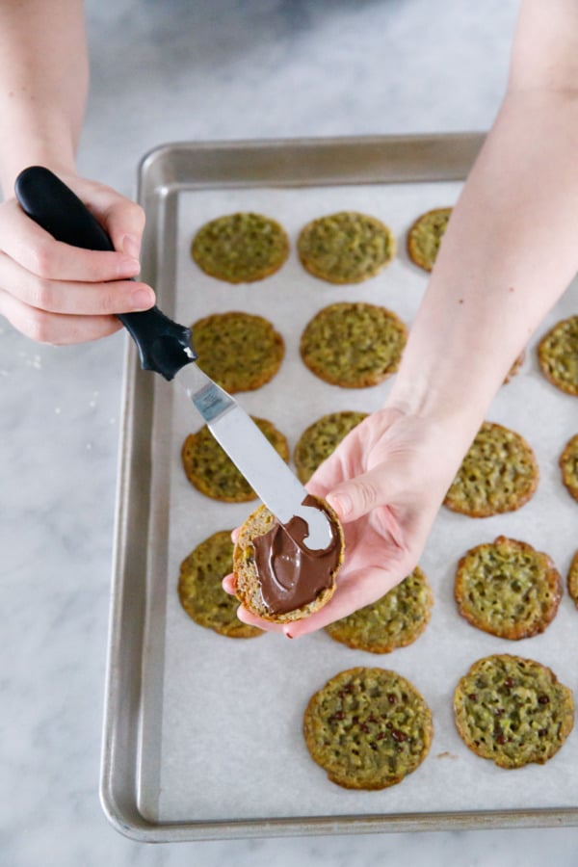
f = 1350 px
depth to the black spatula handle @ 91,235: 653 millimetres
the stainless steel blade @ 253,456 depth: 651 millimetres
camera depth of the offset spatula @ 177,362: 654 millimetres
dist the black spatula handle @ 91,235 to the cookie @ 284,566: 185 millimetres
farther from lens, pixel 412,374 or the cookie @ 284,566: pixel 412,374
distance from camera to the green pistachio cookie @ 367,728: 733 millimetres
